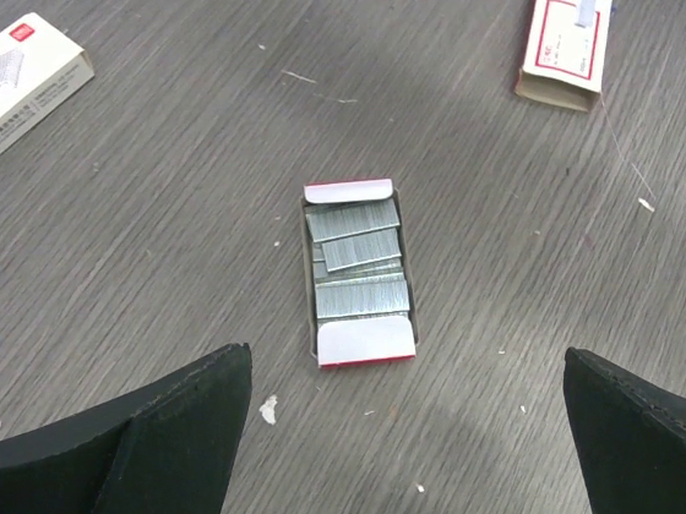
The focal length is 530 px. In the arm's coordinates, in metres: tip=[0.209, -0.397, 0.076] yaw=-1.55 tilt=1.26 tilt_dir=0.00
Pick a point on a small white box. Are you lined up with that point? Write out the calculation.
Small white box: pixel (21, 74)
Spot straight below the gripper: (399, 400)
Gap right in the picture ≈ -0.159 m
Gap up in the picture ≈ 0.126 m
Picture right, in the arm's axes = (cos(yaw), sin(yaw)) = (cos(-1.55), sin(-1.55)) = (0.021, -1.000)
Picture up, in the arm's axes = (-sin(yaw), cos(yaw)) = (1.000, 0.021)
Move = gap right · picture right + gap up · picture up = -0.159 · (0.021, -1.000) + 0.126 · (1.000, 0.021) = (0.123, 0.162) m
Target = tip + move = (0.209, -0.397) + (0.123, 0.162) = (0.332, -0.235) m
Length of the move = √(0.123² + 0.162²) = 0.203 m
Lined up (within 0.02 m)? 0.203 ≥ 0.02, so no
